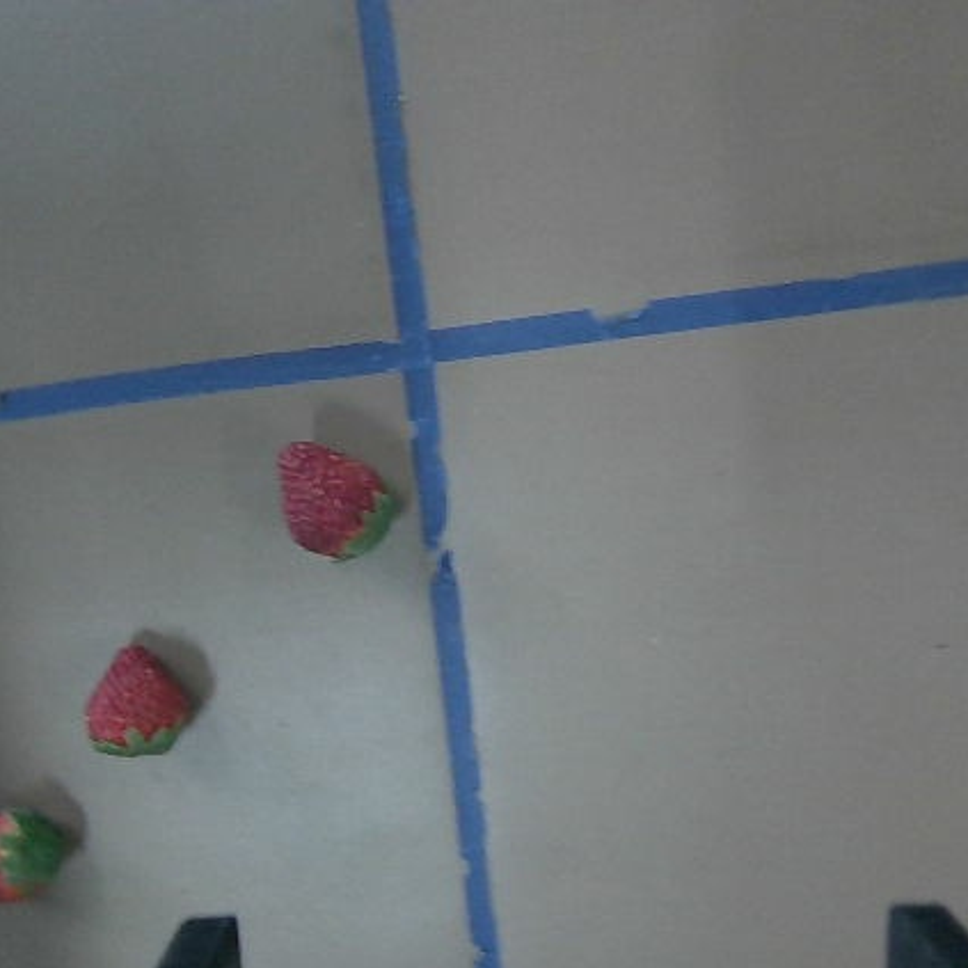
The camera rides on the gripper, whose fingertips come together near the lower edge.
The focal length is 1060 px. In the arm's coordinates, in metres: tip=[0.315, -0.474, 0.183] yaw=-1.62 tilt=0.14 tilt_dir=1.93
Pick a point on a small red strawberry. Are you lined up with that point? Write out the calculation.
Small red strawberry: at (339, 504)
Going straight down, the gripper lands at: (592, 641)
Gap right in the picture ≈ -0.072 m
Gap up in the picture ≈ 0.048 m
Picture right, in the arm's axes = (cos(yaw), sin(yaw)) = (cos(-1.62), sin(-1.62)) = (-0.049, -0.999)
Picture up, in the arm's axes = (-sin(yaw), cos(yaw)) = (0.999, -0.049)
Move = gap right × picture right + gap up × picture up = -0.072 × (-0.049, -0.999) + 0.048 × (0.999, -0.049) = (0.051, 0.070) m
New position = tip + move = (0.315, -0.474) + (0.051, 0.070) = (0.366, -0.404) m
Distance to move = √(0.051² + 0.070²) = 0.087 m
Lined up (within 0.02 m)? 0.087 ≥ 0.02, so no
